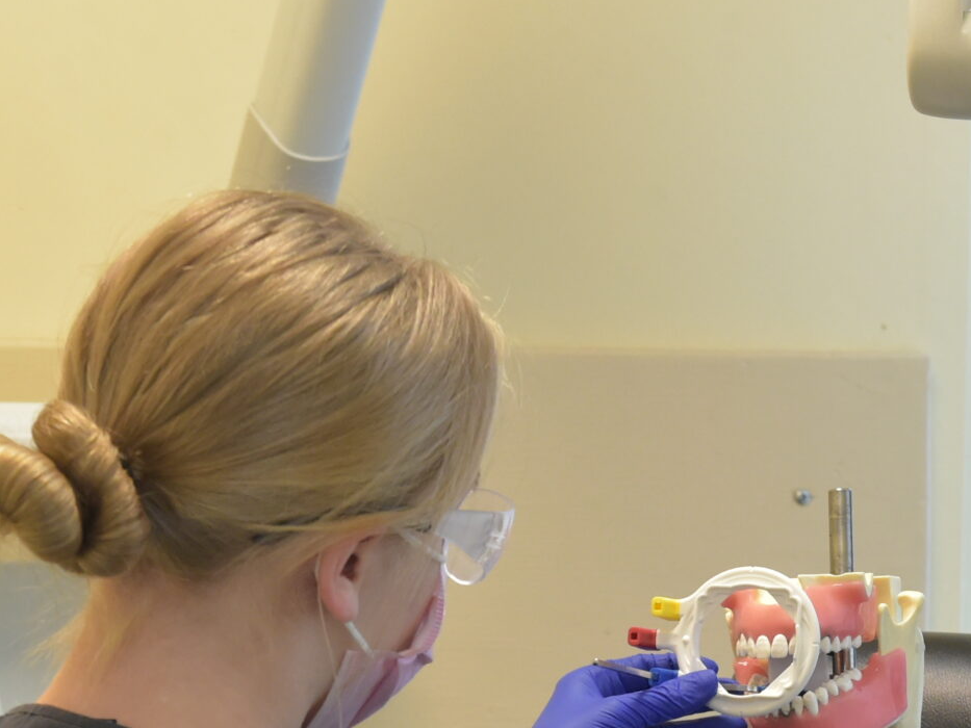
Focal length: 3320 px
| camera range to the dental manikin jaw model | 6ft |
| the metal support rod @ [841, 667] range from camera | 6ft |
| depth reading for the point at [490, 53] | 9ft |
